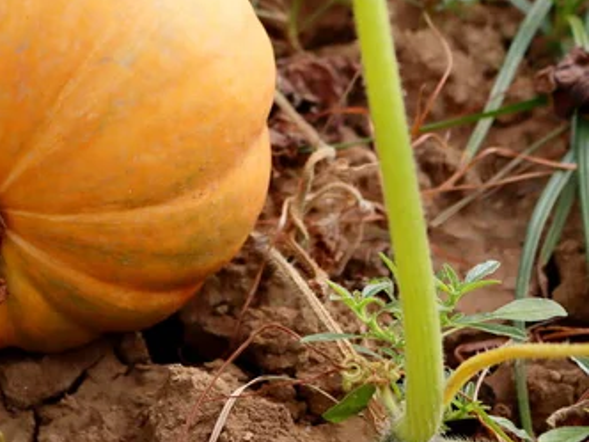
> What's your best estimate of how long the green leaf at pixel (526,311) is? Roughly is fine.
around 0.03 meters
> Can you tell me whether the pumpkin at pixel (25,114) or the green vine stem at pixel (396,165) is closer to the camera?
the green vine stem
